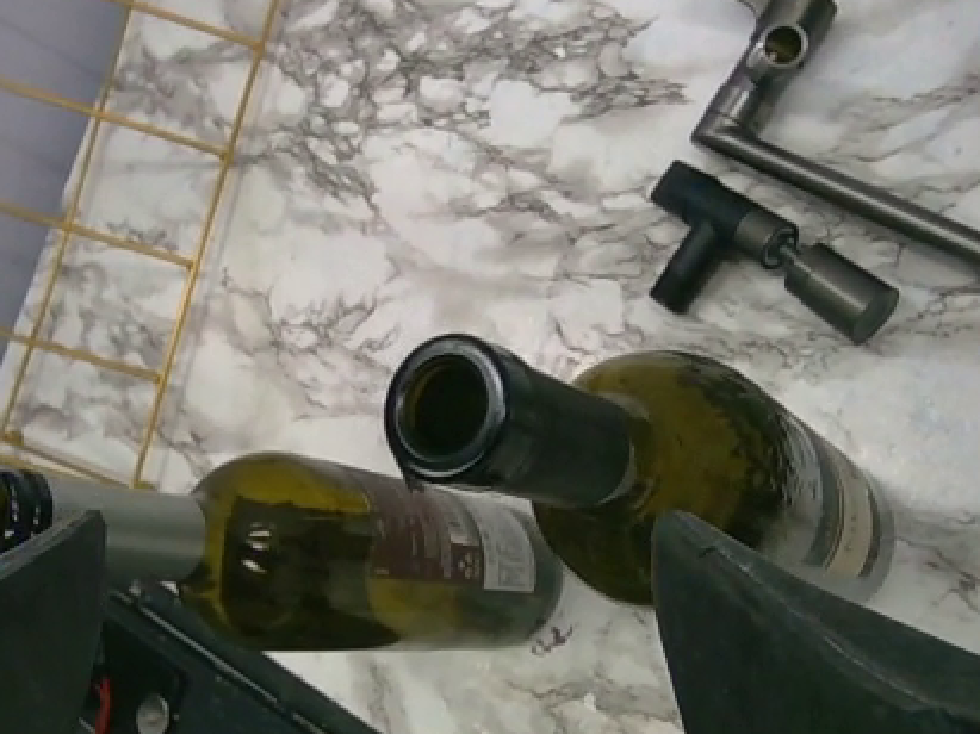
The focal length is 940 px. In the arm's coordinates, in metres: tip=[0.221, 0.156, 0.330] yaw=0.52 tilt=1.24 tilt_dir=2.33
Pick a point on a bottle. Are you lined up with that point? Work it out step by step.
Bottle: pixel (656, 432)
Spot straight below the gripper: (829, 630)
Error right in the image ≈ 0.011 m, after correcting for the viewing angle (in raw pixels, the point is left of the landing spot)
Error up in the image ≈ 0.037 m
Image right, in the arm's axes = (cos(yaw), sin(yaw)) = (cos(0.52), sin(0.52)) = (0.868, 0.497)
Image up, in the arm's axes = (-sin(yaw), cos(yaw)) = (-0.497, 0.868)
Move = error right · image right + error up · image up = 0.011 · (0.868, 0.497) + 0.037 · (-0.497, 0.868) = (-0.009, 0.038) m
Target = tip + move = (0.221, 0.156) + (-0.009, 0.038) = (0.212, 0.194) m
Length of the move = √((-0.009)² + 0.038²) = 0.039 m
Lined up (within 0.02 m)? 0.039 ≥ 0.02, so no
